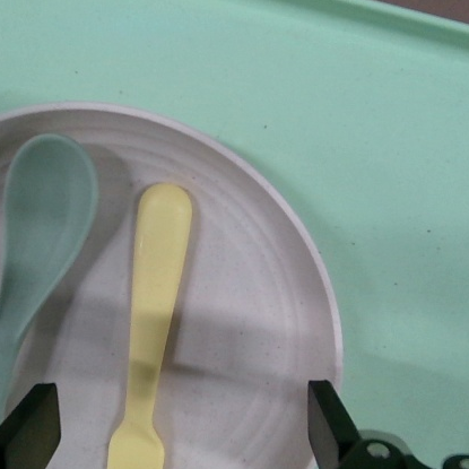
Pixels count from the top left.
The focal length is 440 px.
Measured against the spoon @ (50, 190), the plate @ (257, 326) falls to the right in the image.
The plate @ (257, 326), compared to the tray @ (409, 131), appears on the left side in the image.
Horizontal side of the fingertips where the fork @ (136, 453) appears: left
In image terms, the vertical direction the fork @ (136, 453) must move to reach the tray @ (409, 131) is up.
